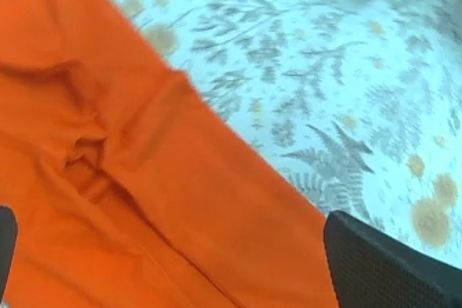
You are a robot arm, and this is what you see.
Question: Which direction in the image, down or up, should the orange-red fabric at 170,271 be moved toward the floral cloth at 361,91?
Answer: up

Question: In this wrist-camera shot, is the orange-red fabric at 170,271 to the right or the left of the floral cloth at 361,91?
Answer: left

